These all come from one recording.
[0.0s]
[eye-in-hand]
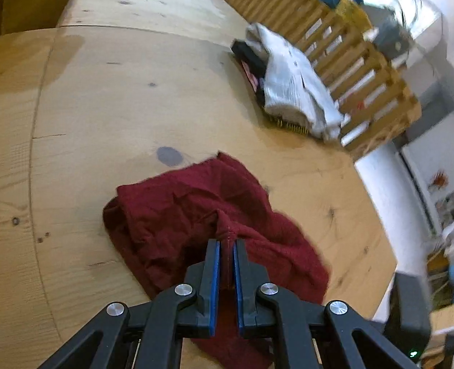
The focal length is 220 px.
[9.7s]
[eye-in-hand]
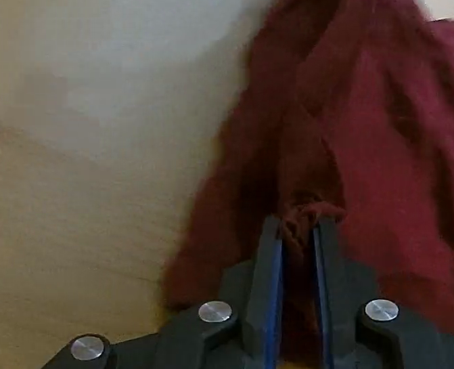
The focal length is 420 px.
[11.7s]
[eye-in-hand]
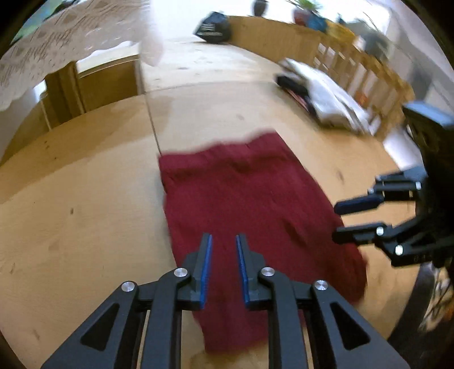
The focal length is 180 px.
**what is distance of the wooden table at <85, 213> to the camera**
15.8 centimeters.

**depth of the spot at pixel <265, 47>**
75.2 centimeters.

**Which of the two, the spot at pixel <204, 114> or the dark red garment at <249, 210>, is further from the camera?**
The spot at pixel <204, 114>.

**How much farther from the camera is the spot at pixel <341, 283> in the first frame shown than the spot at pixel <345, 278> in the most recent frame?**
14.1 centimeters.

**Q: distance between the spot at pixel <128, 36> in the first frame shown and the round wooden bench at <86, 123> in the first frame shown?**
23.1 centimeters.

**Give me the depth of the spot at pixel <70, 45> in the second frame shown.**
12.6 centimeters.

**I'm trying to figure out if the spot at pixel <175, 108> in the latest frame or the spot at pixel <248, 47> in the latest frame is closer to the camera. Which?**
The spot at pixel <175, 108> in the latest frame.

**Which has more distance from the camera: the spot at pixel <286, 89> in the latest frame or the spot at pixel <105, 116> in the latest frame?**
The spot at pixel <286, 89> in the latest frame.

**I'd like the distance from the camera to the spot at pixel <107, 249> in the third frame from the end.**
16.2 centimeters.

